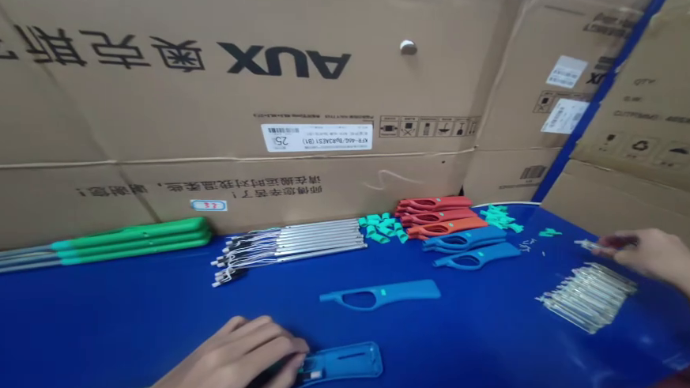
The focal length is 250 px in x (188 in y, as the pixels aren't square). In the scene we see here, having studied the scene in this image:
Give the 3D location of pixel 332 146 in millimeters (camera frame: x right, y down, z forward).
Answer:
(-15, -89, 377)

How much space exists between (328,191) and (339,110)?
0.17 m

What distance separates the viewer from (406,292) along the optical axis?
12.10 inches

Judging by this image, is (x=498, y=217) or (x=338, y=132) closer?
(x=338, y=132)

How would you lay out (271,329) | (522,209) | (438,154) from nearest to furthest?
1. (271,329)
2. (438,154)
3. (522,209)

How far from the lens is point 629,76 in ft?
1.10

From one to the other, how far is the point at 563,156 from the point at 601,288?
0.34m

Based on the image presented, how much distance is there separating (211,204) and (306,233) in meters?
0.15

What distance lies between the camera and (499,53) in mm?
332

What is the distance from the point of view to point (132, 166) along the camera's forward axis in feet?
1.23

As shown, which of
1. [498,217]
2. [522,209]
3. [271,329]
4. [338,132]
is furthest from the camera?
[522,209]

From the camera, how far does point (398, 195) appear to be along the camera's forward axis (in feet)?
1.53

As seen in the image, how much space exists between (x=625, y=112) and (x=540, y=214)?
12.47 inches

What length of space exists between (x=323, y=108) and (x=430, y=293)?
34.3cm

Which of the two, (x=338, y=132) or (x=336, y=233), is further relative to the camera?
(x=336, y=233)

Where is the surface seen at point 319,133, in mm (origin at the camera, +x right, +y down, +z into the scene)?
(-32, -108, 364)

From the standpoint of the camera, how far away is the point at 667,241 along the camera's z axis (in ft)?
0.74

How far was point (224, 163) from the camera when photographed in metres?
0.38

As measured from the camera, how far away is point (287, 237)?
1.424ft

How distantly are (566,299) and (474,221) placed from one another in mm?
194

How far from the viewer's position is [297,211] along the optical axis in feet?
1.50

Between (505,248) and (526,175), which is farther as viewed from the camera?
(526,175)

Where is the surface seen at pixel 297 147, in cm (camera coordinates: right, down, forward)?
(-6.2, -8.5, 37.3)
